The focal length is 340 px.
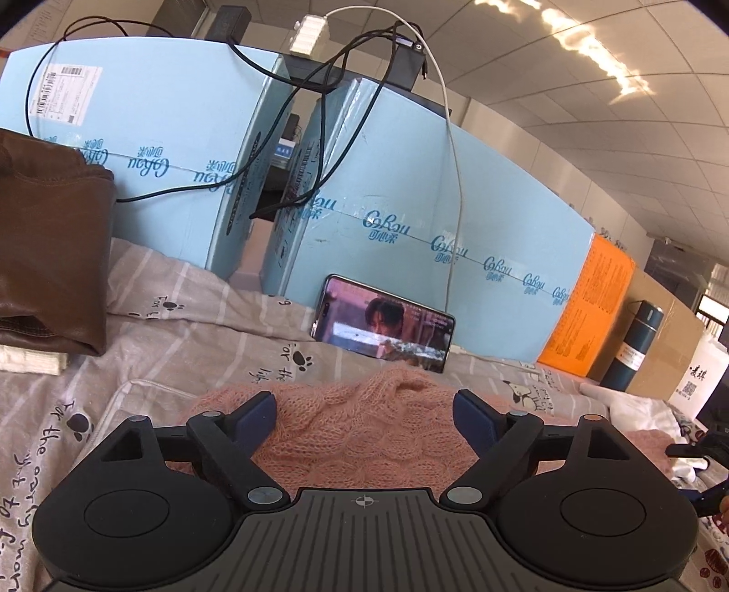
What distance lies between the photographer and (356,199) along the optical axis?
31.7 cm

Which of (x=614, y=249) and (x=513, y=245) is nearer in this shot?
(x=513, y=245)

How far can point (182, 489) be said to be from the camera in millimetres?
56

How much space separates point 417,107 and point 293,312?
0.24 m

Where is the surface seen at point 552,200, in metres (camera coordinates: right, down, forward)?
(0.260, -0.159, 0.406)

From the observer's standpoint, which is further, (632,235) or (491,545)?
(632,235)

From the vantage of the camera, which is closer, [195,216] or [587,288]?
[195,216]

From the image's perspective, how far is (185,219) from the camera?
29.2 cm

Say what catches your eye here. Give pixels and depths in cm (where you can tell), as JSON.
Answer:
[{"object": "brown folded garment", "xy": [49, 246]}, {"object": "printed bedsheet", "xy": [191, 350], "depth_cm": 22.5}, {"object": "pink cable-knit sweater", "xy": [364, 428]}, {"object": "phone", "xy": [382, 323], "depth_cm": 35.3}]

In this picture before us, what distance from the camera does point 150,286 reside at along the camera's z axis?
259mm

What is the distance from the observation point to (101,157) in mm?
253

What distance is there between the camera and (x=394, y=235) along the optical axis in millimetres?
346

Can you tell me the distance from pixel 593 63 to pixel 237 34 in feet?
8.86

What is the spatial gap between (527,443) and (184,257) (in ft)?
1.09

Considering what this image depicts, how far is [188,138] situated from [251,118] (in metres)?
0.07

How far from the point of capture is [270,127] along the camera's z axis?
0.987 feet

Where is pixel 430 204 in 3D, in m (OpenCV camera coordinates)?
(0.069, -0.116, 0.346)

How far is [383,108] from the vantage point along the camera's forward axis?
0.28m
